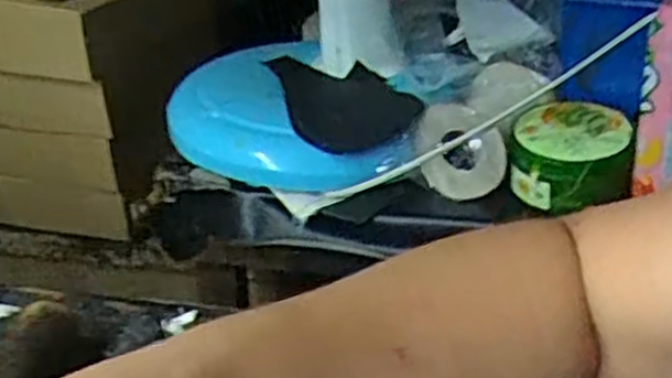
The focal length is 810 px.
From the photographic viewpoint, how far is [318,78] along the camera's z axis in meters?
0.829

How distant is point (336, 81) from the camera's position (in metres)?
0.809

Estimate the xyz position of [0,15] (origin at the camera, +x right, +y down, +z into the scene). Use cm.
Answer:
(-36.9, -19.0, 89.7)

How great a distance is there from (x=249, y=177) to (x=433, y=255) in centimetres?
40.0

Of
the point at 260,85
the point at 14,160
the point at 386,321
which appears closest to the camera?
the point at 386,321

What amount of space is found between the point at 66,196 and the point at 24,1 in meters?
0.249

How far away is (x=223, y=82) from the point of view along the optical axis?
2.711 ft

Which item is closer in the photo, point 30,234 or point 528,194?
point 528,194

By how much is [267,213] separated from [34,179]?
43.0 centimetres

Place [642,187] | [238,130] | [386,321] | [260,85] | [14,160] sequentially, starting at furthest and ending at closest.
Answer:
[14,160] > [260,85] > [238,130] > [642,187] > [386,321]

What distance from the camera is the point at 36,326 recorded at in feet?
1.237

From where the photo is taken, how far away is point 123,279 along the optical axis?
100.8 cm

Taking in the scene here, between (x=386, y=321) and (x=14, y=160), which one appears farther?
(x=14, y=160)

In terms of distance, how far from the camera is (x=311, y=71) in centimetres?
84.5

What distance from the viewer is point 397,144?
0.698 meters

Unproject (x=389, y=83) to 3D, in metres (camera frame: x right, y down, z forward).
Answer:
(0.052, -0.102, 0.785)

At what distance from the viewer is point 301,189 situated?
0.719m

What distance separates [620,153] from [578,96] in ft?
0.360

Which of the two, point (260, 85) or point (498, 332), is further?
point (260, 85)

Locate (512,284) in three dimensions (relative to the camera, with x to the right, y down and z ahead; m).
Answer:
(0.073, 0.039, 0.333)

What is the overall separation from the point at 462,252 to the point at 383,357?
7.5 centimetres

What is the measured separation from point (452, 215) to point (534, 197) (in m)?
0.071

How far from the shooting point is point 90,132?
923 millimetres
